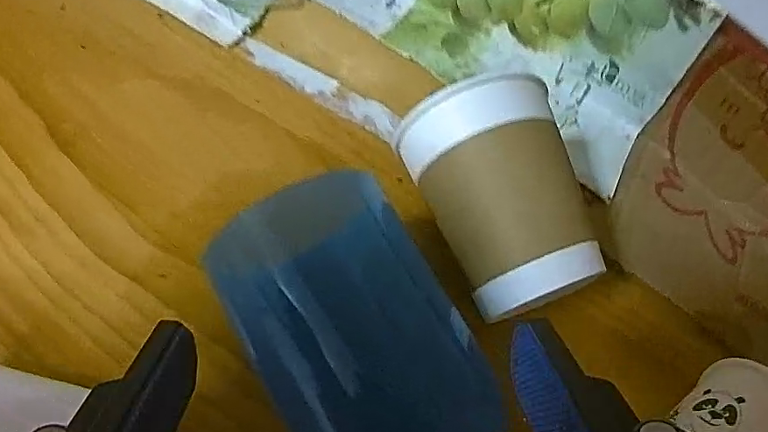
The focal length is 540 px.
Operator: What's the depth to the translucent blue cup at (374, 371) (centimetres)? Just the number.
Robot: 15.4
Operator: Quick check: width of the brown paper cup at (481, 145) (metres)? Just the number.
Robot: 0.057
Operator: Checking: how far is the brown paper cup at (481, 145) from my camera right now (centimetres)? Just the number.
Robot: 19.7
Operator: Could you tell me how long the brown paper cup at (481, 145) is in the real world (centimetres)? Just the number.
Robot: 8.7
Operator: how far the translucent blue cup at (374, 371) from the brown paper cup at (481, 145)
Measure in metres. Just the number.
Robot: 0.091
